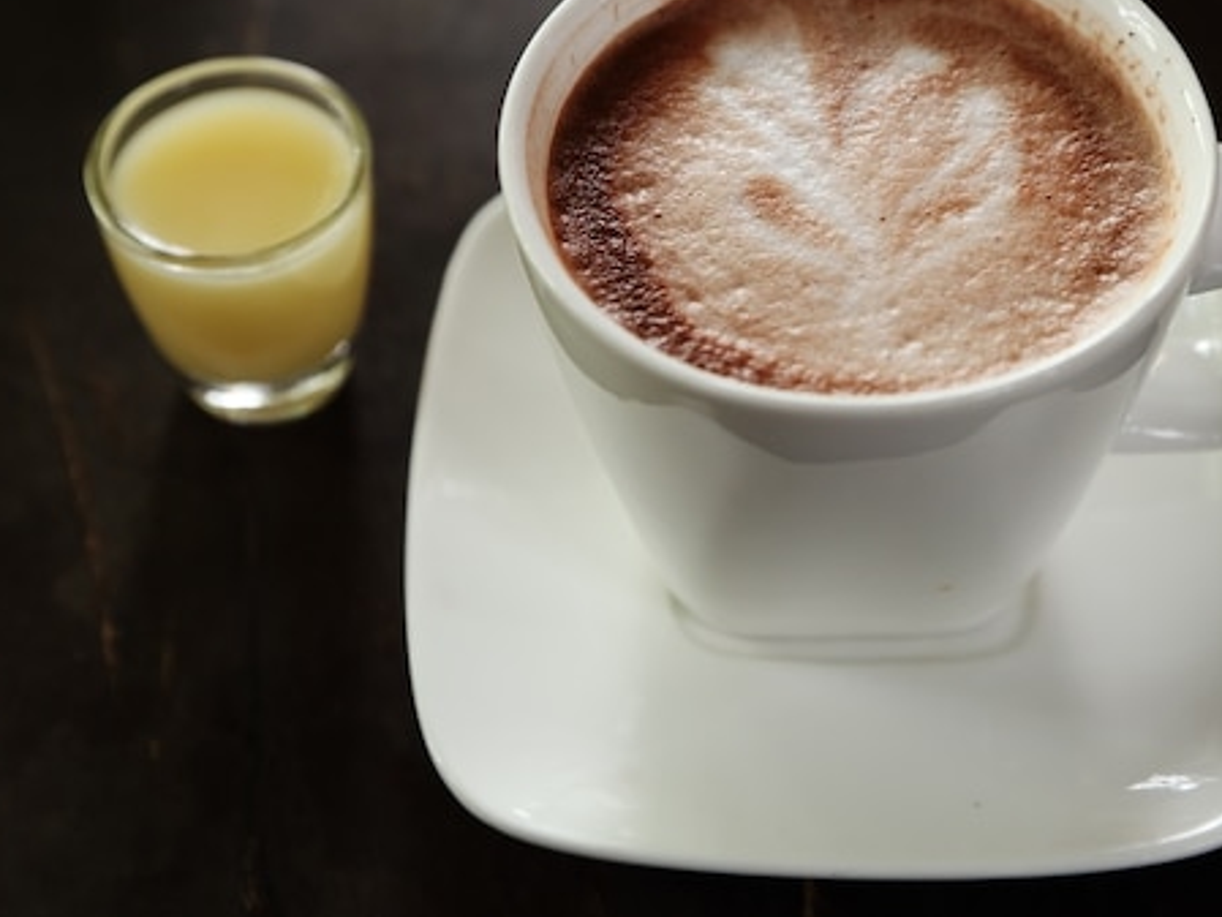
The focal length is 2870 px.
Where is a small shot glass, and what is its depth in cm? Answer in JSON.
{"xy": [240, 229], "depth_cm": 47.8}
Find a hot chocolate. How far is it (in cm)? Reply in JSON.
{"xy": [858, 178], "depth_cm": 39.9}
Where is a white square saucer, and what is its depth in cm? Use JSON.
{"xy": [839, 744], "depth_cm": 39.8}
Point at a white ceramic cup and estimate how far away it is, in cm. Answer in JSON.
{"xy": [923, 453], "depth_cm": 36.6}
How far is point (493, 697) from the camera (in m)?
0.40
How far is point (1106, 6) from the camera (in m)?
0.41
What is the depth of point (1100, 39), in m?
0.41
